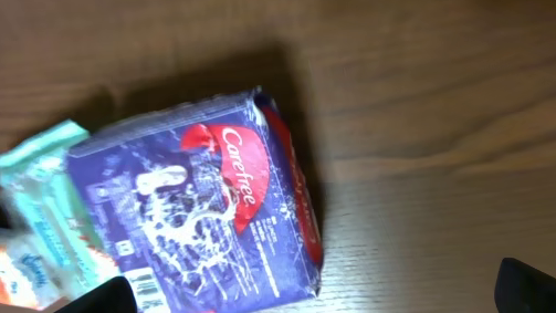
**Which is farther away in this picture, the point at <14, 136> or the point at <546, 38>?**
point at <14, 136>

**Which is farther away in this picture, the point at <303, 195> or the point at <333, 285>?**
point at <333, 285>

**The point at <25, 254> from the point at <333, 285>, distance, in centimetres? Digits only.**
21

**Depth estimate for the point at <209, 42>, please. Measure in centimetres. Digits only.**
23

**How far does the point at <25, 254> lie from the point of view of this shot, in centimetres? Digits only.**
24

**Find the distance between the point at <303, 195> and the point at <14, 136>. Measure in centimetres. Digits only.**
22

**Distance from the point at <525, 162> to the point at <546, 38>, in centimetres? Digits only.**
7

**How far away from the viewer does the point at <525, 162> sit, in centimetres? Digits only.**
22

